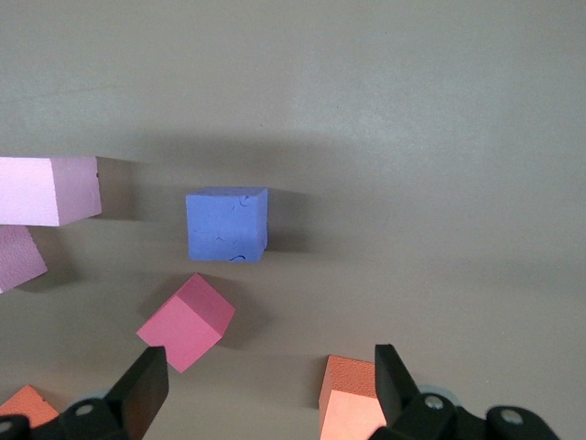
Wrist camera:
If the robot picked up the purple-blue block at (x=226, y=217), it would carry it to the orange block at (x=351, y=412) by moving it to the right in the frame.
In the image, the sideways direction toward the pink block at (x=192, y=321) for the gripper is left.
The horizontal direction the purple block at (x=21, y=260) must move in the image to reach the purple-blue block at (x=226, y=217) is right.
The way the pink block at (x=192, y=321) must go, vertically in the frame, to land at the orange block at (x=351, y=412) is down.
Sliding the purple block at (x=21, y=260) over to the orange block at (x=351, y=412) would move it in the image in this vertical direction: down.
